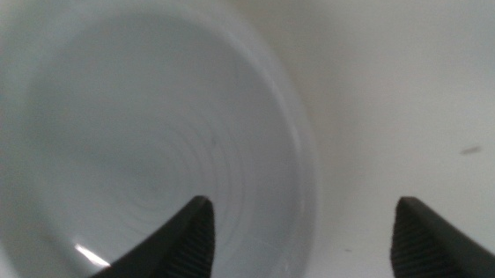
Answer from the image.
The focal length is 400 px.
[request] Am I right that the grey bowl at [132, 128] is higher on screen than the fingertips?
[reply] Yes.
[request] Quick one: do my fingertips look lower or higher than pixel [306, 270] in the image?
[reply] Higher.
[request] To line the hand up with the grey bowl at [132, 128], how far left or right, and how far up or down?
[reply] 0.079 m left / 0.001 m up.
